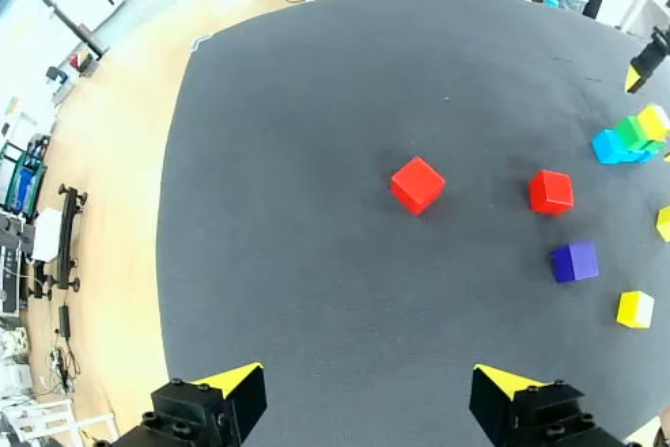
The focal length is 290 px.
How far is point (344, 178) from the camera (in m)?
0.244
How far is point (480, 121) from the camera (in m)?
0.244
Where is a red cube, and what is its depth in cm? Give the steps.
Pixel: (415, 184)
Opposite edges: (401, 169), (432, 200)
Size in pixels = √((432 − 401)² + (200 − 169)²) = 44 px
Real size ≈ 3.4 cm
Distance from the camera = focal length × real size ÷ size in pixels = 290 × 3.4 ÷ 44 = 22.4 cm
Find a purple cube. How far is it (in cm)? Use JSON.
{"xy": [575, 261], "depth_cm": 18.9}
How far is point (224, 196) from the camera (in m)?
0.251
